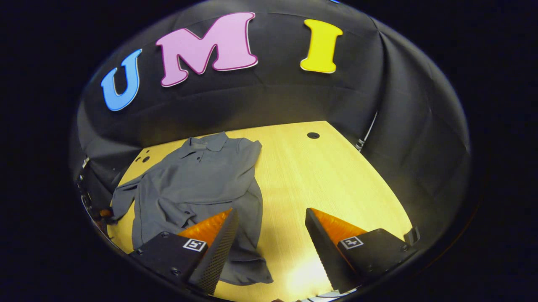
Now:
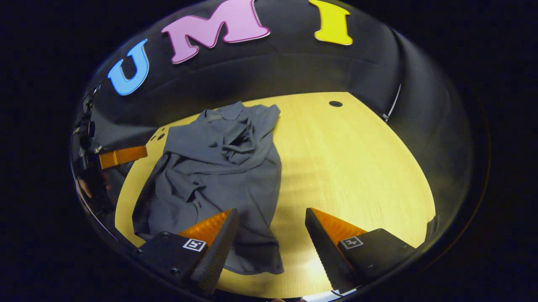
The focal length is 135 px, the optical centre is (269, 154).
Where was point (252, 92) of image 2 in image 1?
[236, 123]
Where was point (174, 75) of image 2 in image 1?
[162, 98]
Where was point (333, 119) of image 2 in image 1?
[309, 151]
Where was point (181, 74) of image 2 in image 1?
[169, 99]
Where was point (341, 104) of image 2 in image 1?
[318, 135]
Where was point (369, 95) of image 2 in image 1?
[346, 121]
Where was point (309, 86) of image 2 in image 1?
[289, 116]
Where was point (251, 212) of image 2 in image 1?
[239, 238]
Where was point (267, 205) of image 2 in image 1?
[252, 231]
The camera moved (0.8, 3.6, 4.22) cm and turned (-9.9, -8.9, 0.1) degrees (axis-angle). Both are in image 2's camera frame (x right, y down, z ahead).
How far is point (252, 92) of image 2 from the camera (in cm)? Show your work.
In image 1: (236, 123)
Lens distortion: too large to triangulate
Depth ≈ 52.0 cm
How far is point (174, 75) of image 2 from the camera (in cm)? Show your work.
In image 1: (162, 98)
Lens distortion: too large to triangulate
Depth ≈ 33.3 cm
